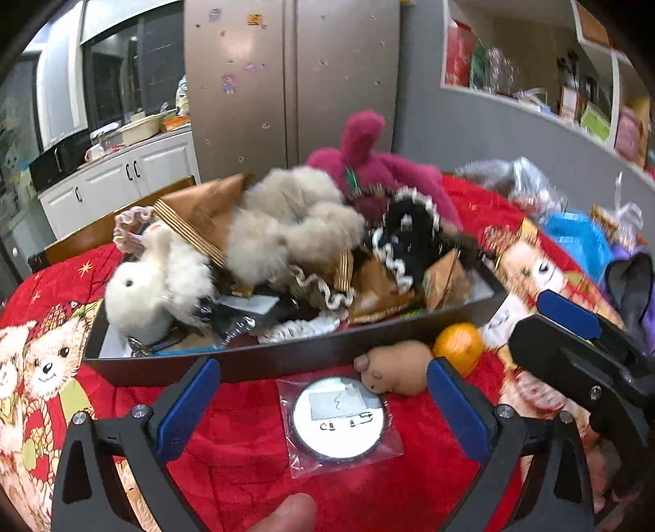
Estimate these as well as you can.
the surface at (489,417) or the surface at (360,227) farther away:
the surface at (360,227)
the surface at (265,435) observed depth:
5 in
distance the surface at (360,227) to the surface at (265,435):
5 in
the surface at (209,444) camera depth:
5 in
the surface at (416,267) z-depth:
6 in
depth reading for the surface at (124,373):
5 in
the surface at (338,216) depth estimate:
5 in
